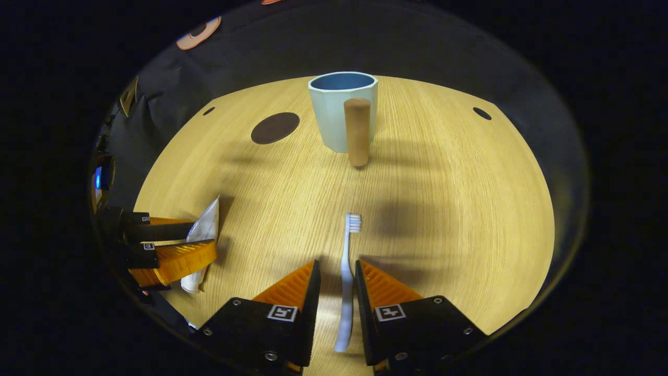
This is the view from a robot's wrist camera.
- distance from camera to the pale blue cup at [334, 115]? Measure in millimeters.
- Roughly 171 mm.
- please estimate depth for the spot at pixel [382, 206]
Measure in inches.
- The spot at pixel [382, 206] sits about 7.3 in away.
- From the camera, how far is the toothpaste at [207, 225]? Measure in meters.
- The depth is 0.172 m.
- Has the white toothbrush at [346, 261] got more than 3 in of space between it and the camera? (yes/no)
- Yes.
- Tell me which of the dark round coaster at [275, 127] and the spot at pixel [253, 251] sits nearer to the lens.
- The spot at pixel [253, 251] sits closer.
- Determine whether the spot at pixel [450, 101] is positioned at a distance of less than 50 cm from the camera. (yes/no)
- Yes.
